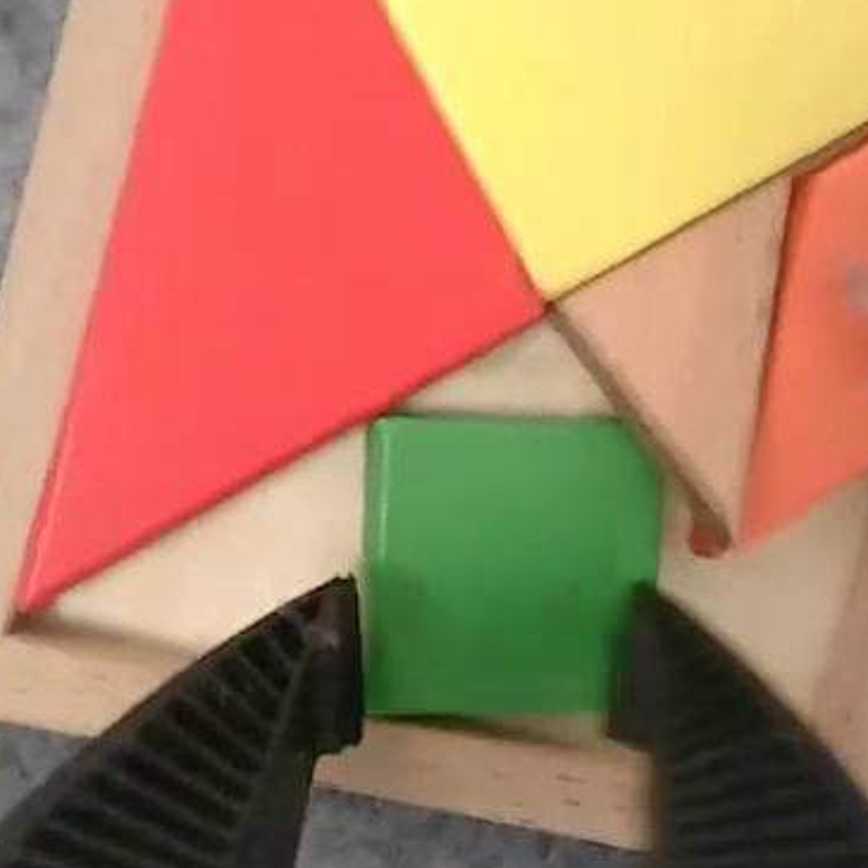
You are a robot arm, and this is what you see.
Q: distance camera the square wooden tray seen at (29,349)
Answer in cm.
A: 12 centimetres
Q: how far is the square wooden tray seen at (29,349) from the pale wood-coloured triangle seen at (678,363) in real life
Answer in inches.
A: 3 inches
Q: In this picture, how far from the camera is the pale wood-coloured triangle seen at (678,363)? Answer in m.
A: 0.13 metres
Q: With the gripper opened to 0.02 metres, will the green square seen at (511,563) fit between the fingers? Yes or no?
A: no
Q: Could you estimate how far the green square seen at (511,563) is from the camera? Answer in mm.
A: 133 millimetres
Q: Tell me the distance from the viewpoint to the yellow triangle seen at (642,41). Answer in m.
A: 0.13 metres
